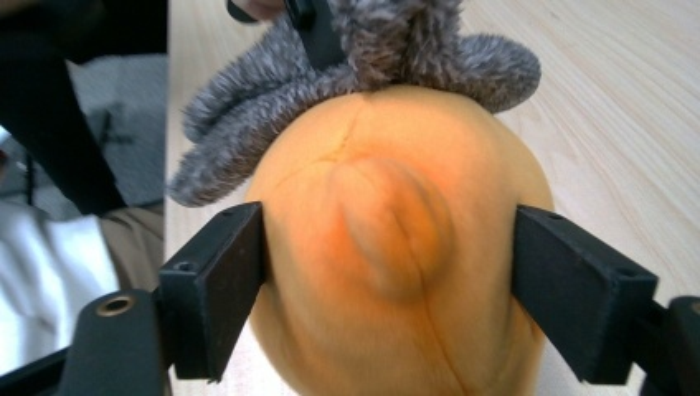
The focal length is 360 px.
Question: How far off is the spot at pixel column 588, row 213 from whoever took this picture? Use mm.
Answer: 205 mm

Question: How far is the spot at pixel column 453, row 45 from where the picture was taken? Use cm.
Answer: 10.3 cm

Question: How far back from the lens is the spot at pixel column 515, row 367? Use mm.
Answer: 86 mm

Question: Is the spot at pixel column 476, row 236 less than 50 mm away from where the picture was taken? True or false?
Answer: false

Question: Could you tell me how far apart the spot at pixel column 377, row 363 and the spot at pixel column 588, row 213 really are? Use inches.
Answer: 6.9 in

